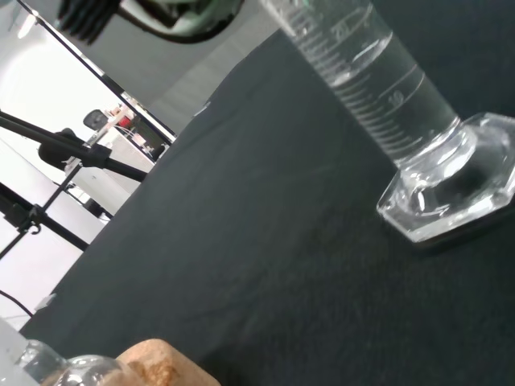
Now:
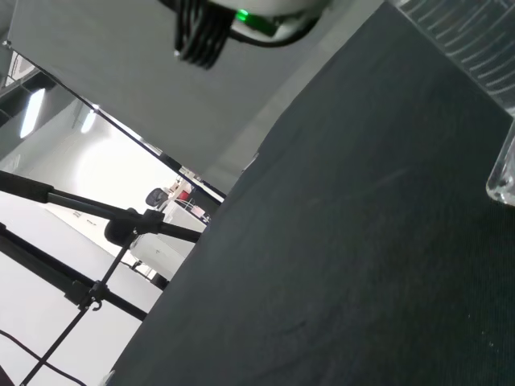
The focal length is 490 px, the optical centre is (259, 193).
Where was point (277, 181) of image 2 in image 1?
[225, 141]
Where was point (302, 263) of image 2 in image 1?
[241, 228]
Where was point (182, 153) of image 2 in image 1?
[128, 81]
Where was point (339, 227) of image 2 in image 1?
[274, 204]
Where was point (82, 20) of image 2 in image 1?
out of view
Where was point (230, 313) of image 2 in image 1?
[174, 259]
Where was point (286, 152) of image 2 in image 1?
[236, 112]
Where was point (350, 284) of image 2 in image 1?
[276, 254]
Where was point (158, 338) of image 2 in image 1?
[101, 270]
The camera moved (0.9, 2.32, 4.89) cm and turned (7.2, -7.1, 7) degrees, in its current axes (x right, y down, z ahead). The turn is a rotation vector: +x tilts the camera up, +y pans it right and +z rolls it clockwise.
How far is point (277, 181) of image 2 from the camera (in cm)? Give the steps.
Match in image 1: (225, 141)
Lens distortion: small
With the camera's turn undone = (225, 141) rotated by (-7.2, 7.1, -7) degrees = (283, 204)
Disparity in y = 204 − 181 = 23 px
Pixels from centre = 204 − 193 = 11 px
Depth = (focal length × move down − pixels from centre × move ahead) / disparity = (490 × 2.32 − 11 × 4.89) / 23 = (1136.8 − 53.79) / 23 = 1083.01 / 23 = 47.1 cm
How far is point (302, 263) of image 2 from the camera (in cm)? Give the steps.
Match in image 1: (241, 228)
Lens distortion: small
With the camera's turn undone = (241, 228) rotated by (-7.2, 7.1, -7) degrees = (310, 289)
Disparity in y = 289 − 263 = 26 px
Pixels from centre = 289 − 193 = 96 px
Depth = (focal length × move down − pixels from centre × move ahead) / disparity = (490 × 2.32 − 96 × 4.89) / 26 = (1136.8 − 469.44) / 26 = 667.36 / 26 = 25.7 cm
